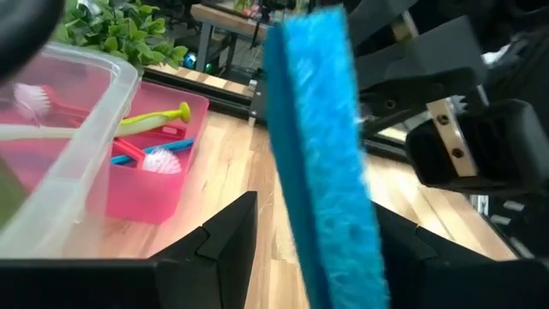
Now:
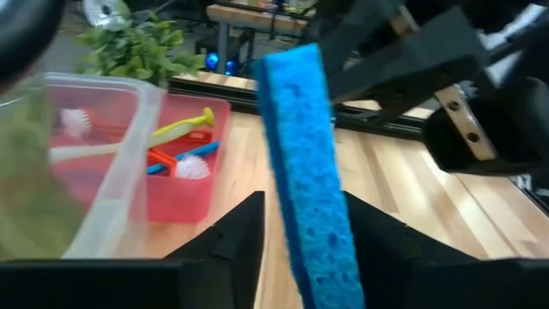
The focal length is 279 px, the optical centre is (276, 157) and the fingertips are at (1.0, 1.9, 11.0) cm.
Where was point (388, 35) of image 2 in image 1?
[386, 40]
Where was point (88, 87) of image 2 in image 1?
[52, 57]
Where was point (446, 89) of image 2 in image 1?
[437, 102]
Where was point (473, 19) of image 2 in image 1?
[478, 33]
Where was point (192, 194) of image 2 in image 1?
[159, 190]
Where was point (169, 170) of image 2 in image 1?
[136, 162]
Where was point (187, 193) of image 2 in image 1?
[154, 189]
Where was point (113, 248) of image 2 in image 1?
[60, 238]
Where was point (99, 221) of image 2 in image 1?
[45, 205]
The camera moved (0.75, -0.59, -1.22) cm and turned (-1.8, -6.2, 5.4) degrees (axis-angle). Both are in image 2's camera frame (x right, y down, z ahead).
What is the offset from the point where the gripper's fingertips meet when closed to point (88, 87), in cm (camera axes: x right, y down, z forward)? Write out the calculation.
In image 1: (52, 57)
Lens distortion: small
Corrected for the turn = (52, 57) rotated by (1.8, 6.2, -5.4) degrees = (88, 74)
Disparity in y = 74 - 87 = -13 px
Pixels from centre = 74 - 157 = -83 px
Depth = (focal length * move down - pixels from centre * move ahead) / disparity = (279 * (-0.59) - (-83) * (-1.22)) / (-13) = (-164.61 - 101.26) / (-13) = -265.87 / (-13) = 20.5 cm
Right of the camera: about -14.0 cm
Down from the camera: about -5.2 cm
From the fingertips = (right, down, depth) - fingertips = (-14.0, -5.2, 20.5) - (1.0, 1.9, 11.0) = (-15.0, -7.1, 9.5) cm
Between the fingers? no
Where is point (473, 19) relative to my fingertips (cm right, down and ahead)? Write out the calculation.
In image 1: (478, 33)
Lens distortion: small
Corrected for the turn = (478, 33) rotated by (1.8, 6.2, -5.4) degrees = (517, -12)
Disparity in x = 517 - 473 = 44 px
Pixels from centre = 517 - 276 = 241 px
Depth = (focal length * move right - pixels from centre * move ahead) / disparity = (279 * 0.75 - 241 * (-1.22)) / 44 = (209.25 - (-294.02)) / 44 = 503.27 / 44 = 11.4 cm
Right of the camera: about 8.2 cm
Down from the camera: about -5.7 cm
From the fingertips = (right, down, depth) - fingertips = (8.2, -5.7, 11.4) - (1.0, 1.9, 11.0) = (7.2, -7.6, 0.4) cm
Between the fingers? no
